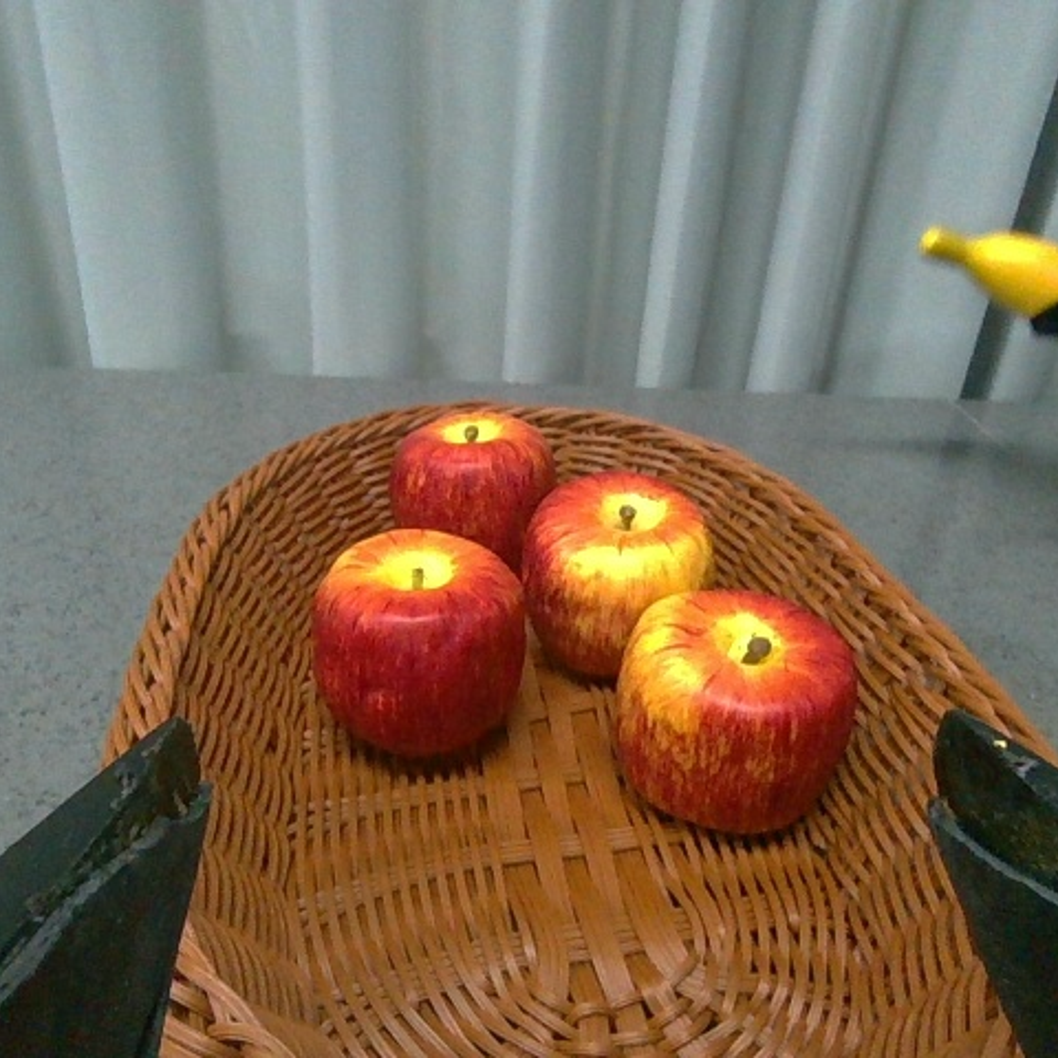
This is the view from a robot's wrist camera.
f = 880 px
Operator: How wide must the gripper open to fit around one of the apples, in millimetres?
Robot: The apples: about 65 millimeters.
Operator: What's the depth to the apples, in millimetres?
Robot: 255 millimeters.
